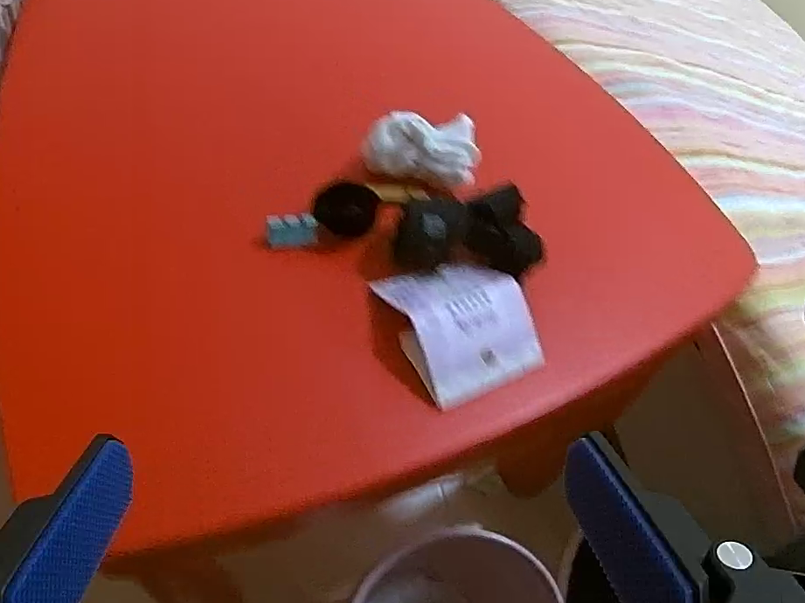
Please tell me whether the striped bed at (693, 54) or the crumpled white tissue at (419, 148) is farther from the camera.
The striped bed is the farther one.

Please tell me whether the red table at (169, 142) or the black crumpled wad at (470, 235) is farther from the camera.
The red table is the farther one.

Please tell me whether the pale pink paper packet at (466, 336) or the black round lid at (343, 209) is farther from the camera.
The black round lid is the farther one.

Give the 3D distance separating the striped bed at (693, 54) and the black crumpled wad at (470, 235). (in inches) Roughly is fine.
Around 34 inches.

